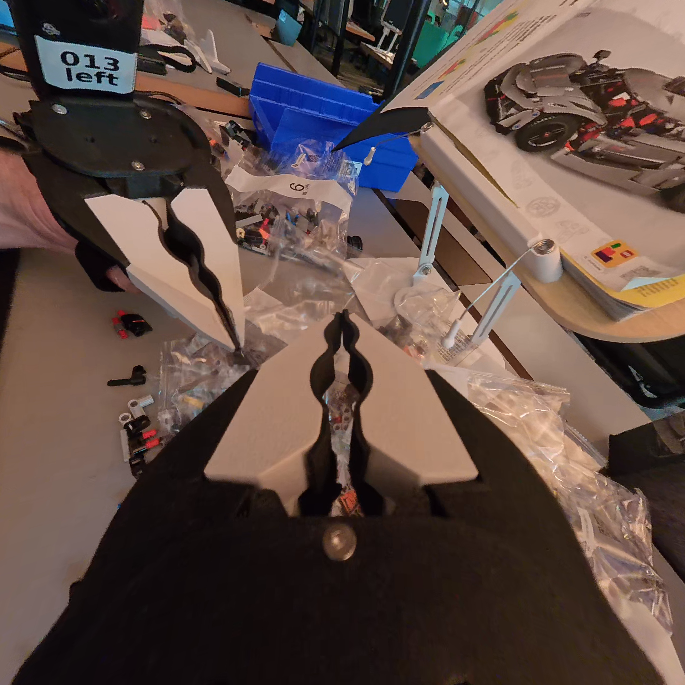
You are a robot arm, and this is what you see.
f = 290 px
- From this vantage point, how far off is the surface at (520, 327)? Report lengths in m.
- I'd say 0.449 meters.
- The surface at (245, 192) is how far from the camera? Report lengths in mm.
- The camera is 398 millimeters from the surface at (245, 192).
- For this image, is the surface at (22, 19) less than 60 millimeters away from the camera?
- no
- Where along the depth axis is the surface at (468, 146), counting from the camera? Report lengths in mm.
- It's 250 millimeters away.
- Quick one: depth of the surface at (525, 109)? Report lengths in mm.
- Approximately 237 millimeters.
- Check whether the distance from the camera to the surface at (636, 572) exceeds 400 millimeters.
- no
